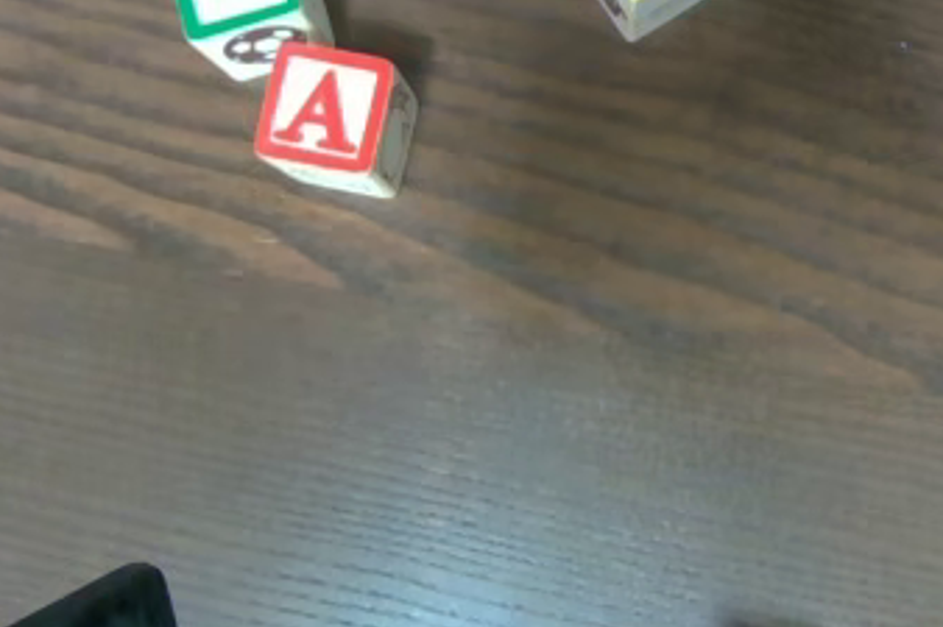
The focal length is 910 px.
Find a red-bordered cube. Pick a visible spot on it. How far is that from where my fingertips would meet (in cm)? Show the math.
Where the fingertips would meet: at (598, 620), depth ≈ 9.5 cm
Red-bordered cube: at (341, 107), depth ≈ 22.3 cm
Ahead = object depth − fingertip depth = 22.3 − 9.5 = 12.8 cm
Right of the fingertips ≈ -6.4 cm
Down from the fingertips ≈ -8.1 cm
Total distance = √(ahead² + right² + down²) = √(12.8² + (-6.4)² + (-8.1)²) = 16.4 cm
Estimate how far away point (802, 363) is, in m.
0.248
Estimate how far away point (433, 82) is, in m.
0.255
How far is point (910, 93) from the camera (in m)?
0.254
